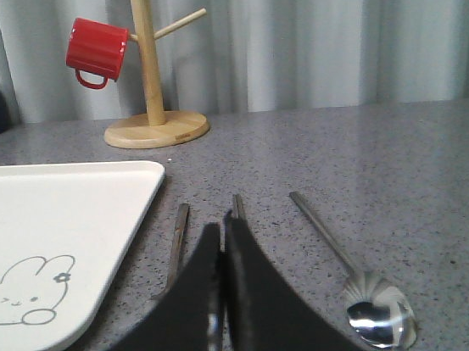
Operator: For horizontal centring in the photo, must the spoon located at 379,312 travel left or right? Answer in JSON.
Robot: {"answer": "left"}
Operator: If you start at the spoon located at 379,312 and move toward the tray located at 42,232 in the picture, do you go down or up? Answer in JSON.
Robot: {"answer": "up"}
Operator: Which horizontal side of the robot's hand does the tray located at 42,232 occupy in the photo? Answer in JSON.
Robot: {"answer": "left"}
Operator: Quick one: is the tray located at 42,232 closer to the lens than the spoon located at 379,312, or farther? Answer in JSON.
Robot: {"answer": "farther"}
